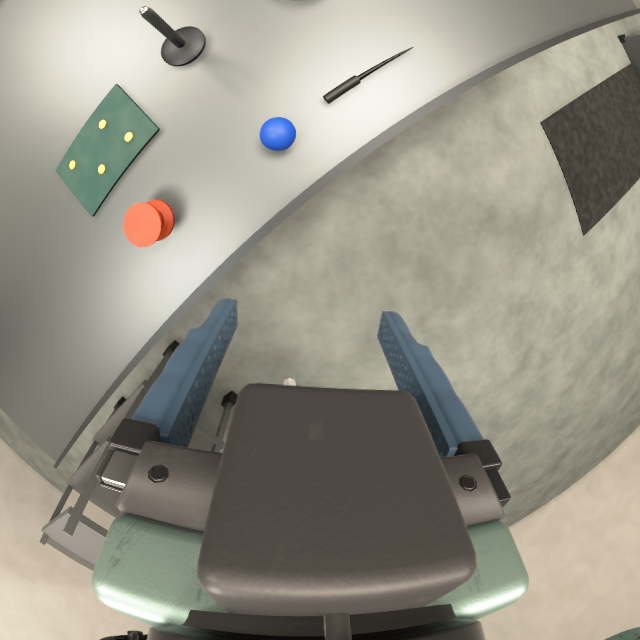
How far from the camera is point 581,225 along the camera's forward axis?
1269 millimetres

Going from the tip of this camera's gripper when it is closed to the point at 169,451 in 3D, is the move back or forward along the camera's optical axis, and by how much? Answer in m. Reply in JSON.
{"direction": "back", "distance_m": 0.112}

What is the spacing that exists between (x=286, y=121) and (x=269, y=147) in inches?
1.73

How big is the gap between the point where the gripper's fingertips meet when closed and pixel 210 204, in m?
0.356

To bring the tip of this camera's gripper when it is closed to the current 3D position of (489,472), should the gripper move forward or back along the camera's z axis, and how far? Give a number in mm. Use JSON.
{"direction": "back", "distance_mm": 99}

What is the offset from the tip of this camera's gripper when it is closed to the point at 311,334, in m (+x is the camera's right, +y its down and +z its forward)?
(-0.037, 0.074, 1.357)

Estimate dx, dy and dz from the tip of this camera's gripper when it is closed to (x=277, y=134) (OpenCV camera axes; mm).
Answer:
(-50, -245, 176)

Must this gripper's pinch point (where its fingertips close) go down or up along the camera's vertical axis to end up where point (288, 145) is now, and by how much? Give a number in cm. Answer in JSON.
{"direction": "up", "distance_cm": 24.0}

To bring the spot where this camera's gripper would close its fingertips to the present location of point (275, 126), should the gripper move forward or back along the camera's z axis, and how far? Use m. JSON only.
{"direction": "forward", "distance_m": 0.171}

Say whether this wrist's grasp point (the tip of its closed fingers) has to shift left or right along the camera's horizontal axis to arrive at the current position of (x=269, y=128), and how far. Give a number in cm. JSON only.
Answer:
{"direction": "left", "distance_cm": 6.1}

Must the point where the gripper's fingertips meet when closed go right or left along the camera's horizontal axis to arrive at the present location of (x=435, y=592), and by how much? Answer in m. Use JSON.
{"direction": "right", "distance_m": 0.019}

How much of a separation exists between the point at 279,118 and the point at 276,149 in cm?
4.5

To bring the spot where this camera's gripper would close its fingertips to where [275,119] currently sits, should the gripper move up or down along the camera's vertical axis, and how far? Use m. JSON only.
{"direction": "up", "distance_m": 0.270}

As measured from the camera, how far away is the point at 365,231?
51.40 inches

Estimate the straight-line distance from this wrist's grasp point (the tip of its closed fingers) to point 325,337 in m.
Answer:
1.371

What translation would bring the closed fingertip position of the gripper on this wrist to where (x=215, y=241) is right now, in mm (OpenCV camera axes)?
(-162, -126, 286)

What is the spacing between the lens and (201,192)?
16.45 inches

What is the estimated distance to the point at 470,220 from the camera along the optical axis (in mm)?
1285

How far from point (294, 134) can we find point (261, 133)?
45 millimetres

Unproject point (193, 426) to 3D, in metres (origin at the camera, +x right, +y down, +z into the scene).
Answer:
(-0.044, 0.037, 0.095)
